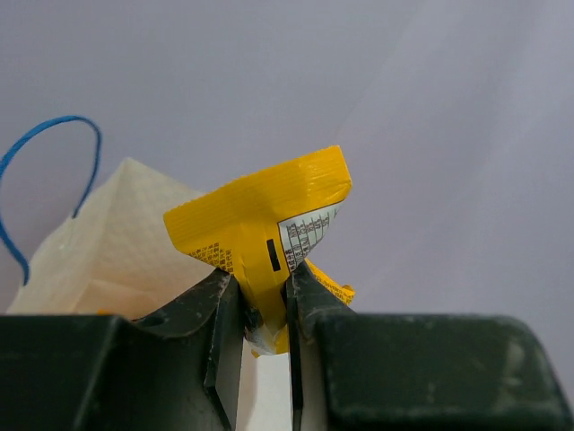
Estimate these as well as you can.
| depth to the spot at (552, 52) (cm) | 49.3 |
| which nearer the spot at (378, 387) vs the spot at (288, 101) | spot at (378, 387) |
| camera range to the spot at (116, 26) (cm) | 29.3 |
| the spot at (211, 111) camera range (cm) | 41.1 |
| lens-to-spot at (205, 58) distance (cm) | 36.3 |
